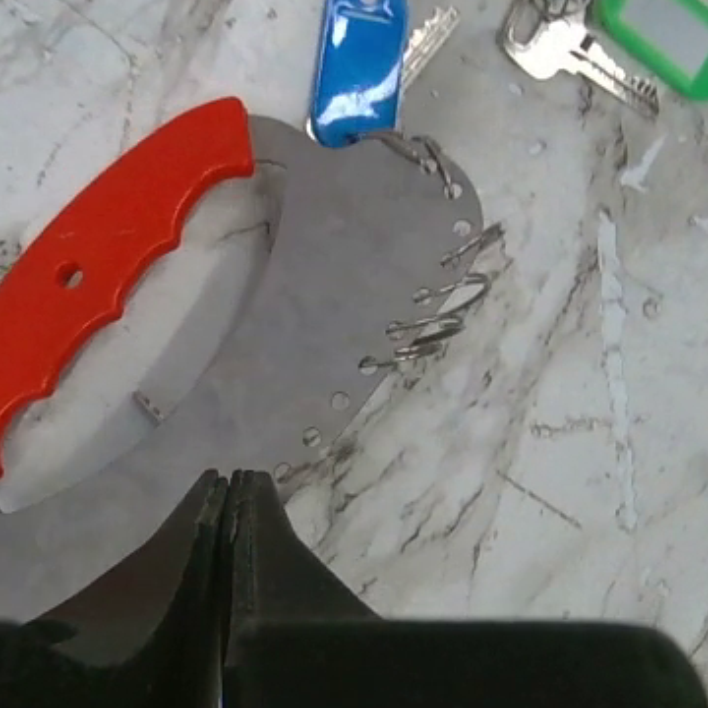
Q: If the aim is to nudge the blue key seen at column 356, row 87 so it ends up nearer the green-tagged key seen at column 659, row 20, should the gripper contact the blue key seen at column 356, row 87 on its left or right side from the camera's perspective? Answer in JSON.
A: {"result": "left"}
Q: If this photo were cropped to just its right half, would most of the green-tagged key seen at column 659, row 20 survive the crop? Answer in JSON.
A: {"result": "yes"}
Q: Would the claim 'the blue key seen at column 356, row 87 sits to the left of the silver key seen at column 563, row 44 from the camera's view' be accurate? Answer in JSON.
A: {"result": "yes"}
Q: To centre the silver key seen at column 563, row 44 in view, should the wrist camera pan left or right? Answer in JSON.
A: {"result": "right"}
